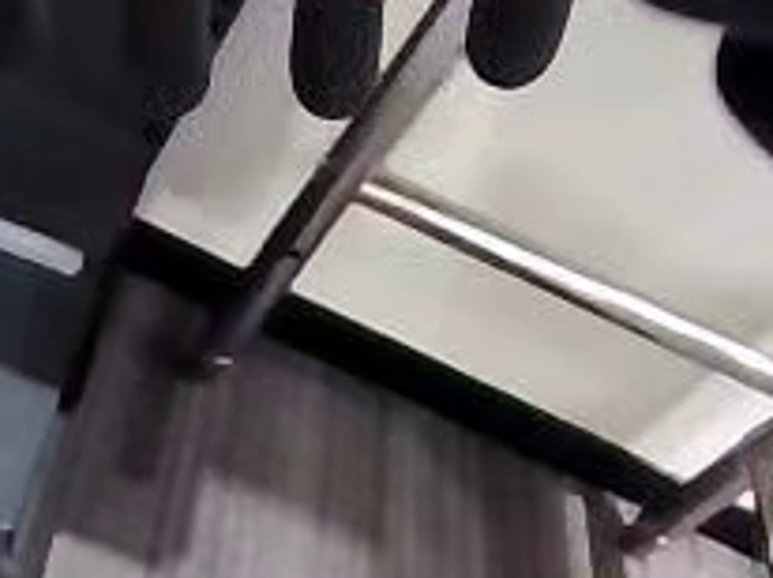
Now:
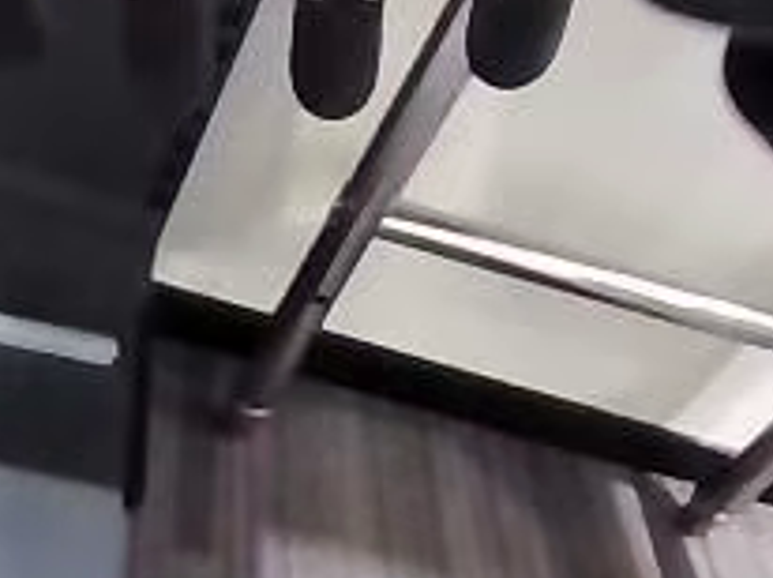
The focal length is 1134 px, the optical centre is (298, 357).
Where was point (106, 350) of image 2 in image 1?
[71, 261]
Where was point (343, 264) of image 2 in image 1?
[319, 223]
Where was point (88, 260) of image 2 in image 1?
[68, 175]
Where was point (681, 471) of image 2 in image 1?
[630, 491]
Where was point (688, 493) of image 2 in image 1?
[634, 514]
